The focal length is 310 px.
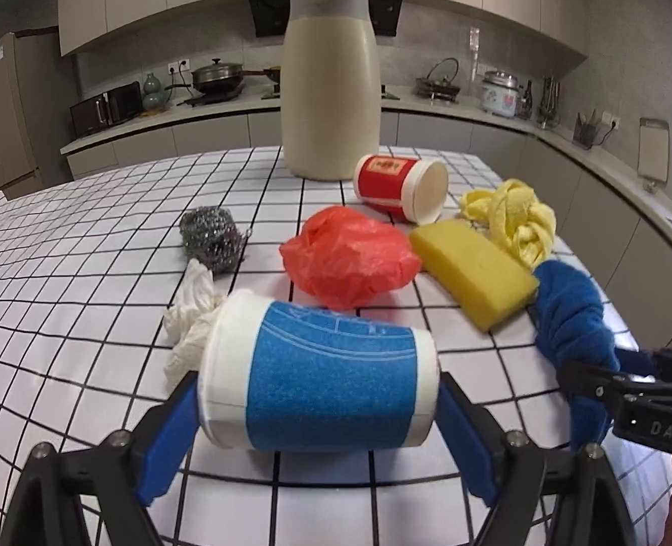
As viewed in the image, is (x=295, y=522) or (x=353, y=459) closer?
(x=295, y=522)

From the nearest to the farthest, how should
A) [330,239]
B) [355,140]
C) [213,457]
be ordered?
[213,457] → [330,239] → [355,140]

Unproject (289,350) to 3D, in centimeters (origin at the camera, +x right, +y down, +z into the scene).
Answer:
(-1.5, 2.6, 9.8)

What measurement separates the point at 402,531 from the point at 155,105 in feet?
7.32

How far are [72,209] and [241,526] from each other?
49.8 cm

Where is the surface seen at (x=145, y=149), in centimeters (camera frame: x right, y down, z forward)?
(-106.2, -72.2, 139.6)

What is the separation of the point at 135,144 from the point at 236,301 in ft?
5.99

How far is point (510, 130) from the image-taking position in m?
1.43

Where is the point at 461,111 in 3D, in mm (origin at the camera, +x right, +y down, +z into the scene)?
(684, -870, 1390)

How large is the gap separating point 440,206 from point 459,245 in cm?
9.1

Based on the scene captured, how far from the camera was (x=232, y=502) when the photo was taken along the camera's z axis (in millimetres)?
104

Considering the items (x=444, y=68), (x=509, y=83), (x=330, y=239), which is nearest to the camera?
(x=330, y=239)

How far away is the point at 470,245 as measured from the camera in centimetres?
22.4

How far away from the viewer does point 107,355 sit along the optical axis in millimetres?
160

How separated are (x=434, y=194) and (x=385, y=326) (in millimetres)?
205

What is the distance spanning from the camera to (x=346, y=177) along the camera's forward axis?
1.187 ft

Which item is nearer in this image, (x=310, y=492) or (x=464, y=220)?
(x=310, y=492)

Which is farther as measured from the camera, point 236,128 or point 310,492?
point 236,128

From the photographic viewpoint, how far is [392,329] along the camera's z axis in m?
0.11

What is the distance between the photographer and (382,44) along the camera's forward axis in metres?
1.56

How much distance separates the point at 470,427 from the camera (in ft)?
0.25

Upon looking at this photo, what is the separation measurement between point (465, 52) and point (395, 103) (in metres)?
0.90

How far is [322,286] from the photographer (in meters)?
0.16
